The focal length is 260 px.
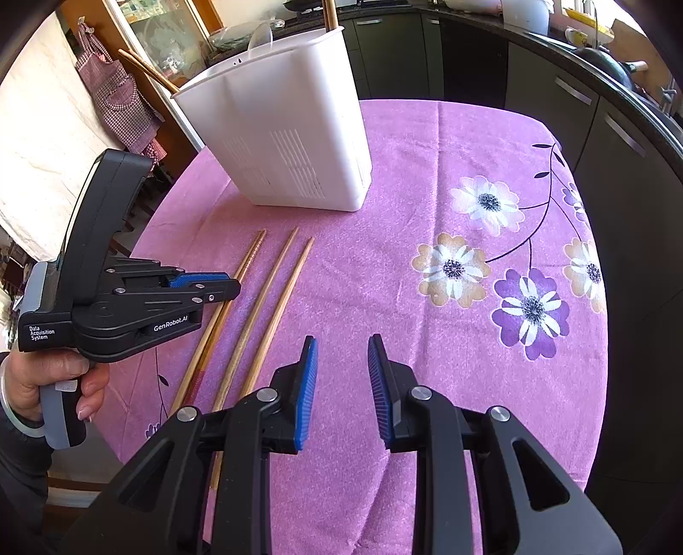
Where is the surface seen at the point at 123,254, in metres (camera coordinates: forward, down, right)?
(1.363, -0.192, -1.494)

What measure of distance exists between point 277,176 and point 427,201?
5.40 inches

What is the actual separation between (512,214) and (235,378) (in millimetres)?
278

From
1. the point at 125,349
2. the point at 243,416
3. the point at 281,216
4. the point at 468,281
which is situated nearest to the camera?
the point at 243,416

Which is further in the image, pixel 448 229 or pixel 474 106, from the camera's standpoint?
pixel 474 106

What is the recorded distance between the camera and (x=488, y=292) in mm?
173

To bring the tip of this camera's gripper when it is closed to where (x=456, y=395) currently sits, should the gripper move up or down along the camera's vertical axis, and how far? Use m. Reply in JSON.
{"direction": "down", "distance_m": 0.037}

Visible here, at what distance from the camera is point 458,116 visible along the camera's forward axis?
0.28 meters

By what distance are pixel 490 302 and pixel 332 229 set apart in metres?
0.15

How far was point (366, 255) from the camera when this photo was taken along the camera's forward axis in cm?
21.3

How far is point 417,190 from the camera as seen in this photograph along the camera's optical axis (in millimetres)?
232

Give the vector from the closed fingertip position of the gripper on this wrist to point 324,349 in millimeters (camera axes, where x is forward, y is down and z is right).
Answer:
(56, 12, -12)

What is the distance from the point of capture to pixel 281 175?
0.21 meters

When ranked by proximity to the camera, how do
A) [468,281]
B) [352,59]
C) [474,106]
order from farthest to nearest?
1. [352,59]
2. [474,106]
3. [468,281]

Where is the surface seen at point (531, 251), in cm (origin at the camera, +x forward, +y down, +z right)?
(17.6, -2.6, 16.1)

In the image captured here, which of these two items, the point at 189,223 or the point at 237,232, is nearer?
the point at 237,232

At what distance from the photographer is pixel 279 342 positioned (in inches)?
7.74

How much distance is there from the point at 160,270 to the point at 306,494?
0.20 metres

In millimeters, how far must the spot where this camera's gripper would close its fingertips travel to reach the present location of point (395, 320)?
67

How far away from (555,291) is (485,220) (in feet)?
0.28

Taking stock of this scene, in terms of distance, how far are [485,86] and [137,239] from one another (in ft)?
8.06

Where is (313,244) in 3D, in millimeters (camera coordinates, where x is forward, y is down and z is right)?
(231, -33, -22)

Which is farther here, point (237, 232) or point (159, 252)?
point (159, 252)

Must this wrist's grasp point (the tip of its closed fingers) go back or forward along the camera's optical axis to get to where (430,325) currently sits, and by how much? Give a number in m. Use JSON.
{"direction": "forward", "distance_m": 0.045}

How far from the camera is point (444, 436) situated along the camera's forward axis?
0.06m

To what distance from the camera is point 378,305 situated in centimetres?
19.1

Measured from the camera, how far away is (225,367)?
0.646 ft
